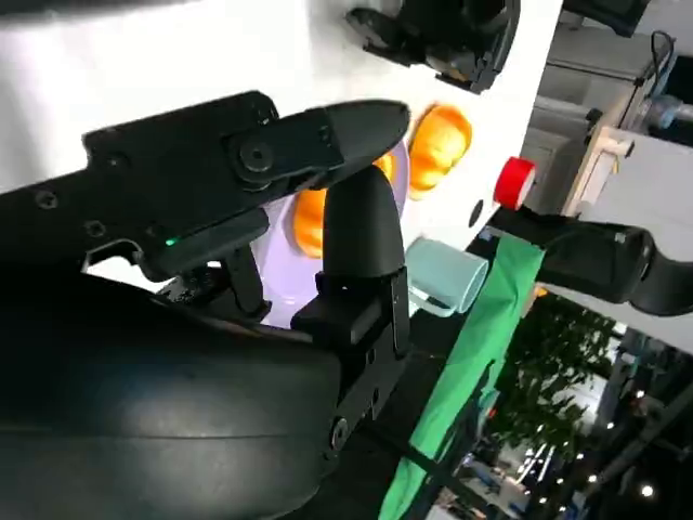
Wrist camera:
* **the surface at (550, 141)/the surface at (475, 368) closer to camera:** surface at (475, 368)
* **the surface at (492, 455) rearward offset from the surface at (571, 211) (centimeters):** 218
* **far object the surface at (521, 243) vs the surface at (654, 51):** surface at (654, 51)
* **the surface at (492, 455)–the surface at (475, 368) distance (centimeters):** 380
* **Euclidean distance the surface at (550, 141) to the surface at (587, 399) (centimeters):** 315
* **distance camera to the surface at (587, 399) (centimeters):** 421
